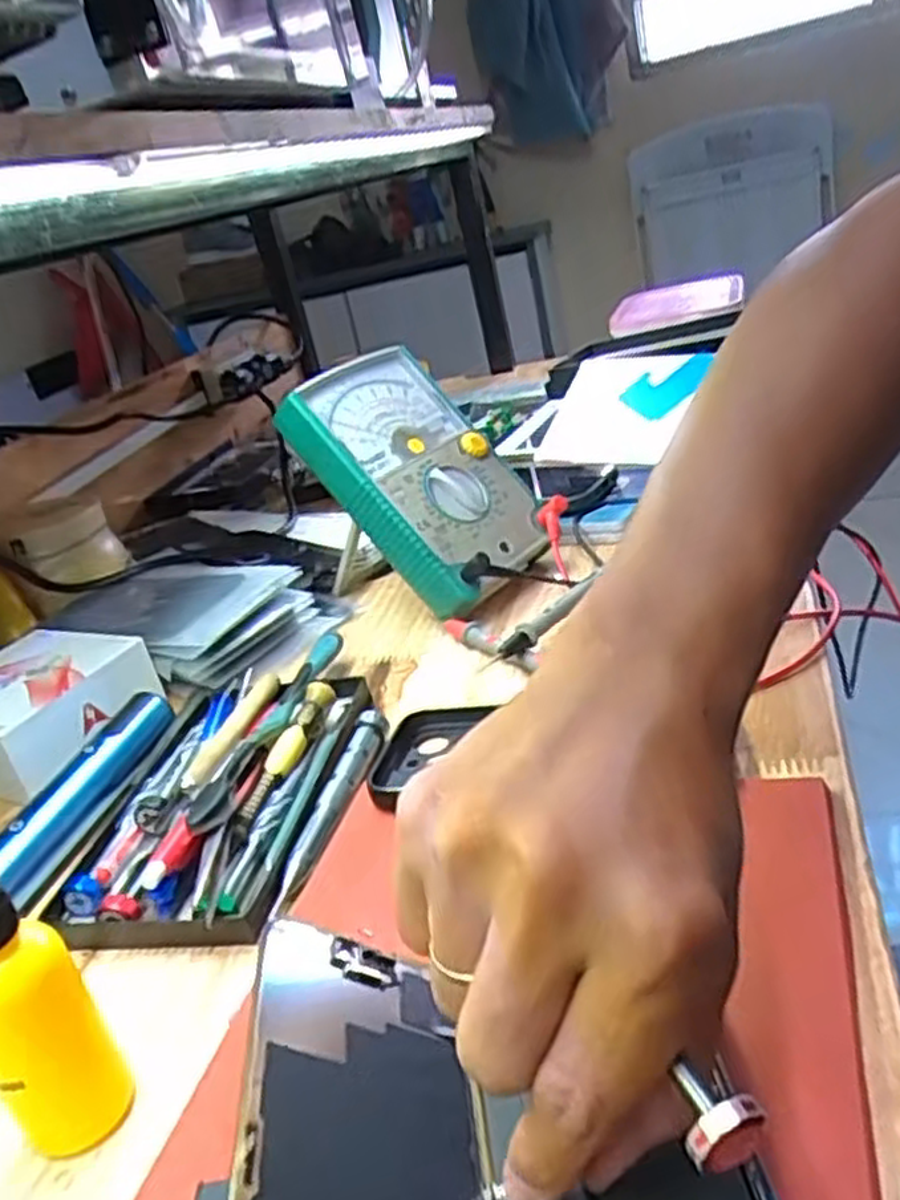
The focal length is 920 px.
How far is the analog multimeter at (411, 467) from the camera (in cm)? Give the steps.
Endpoints: (316, 375), (497, 585)
True span ≈ 17.1 cm
Apparent span = √((497 - 316)² + (585 - 375)²) = 277 px
Distance = focal length · true span / apparent span = 920 · 17.1 / 277 = 56.8 cm
